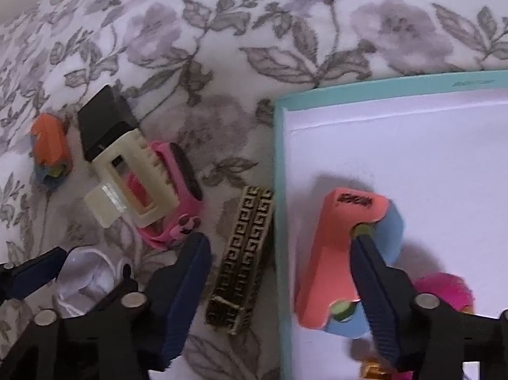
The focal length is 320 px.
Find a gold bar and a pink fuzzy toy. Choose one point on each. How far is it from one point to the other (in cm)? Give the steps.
Gold bar: at (243, 266), depth ≈ 15.5 cm
Pink fuzzy toy: at (451, 290), depth ≈ 10.9 cm
Offset in the image plane ≈ 8.9 cm
Depth offset = 15.5 - 10.9 = 4.6 cm
Distance = sqrt(offset in the image plane^2 + depth offset^2) = sqrt(8.9^2 + 4.6^2) = 10.0 cm
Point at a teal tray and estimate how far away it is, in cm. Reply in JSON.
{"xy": [281, 204], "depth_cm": 14.9}
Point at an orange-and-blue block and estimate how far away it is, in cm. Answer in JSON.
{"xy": [334, 257], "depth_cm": 13.7}
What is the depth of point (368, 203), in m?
0.142
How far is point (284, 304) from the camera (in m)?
0.135
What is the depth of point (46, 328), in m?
0.058
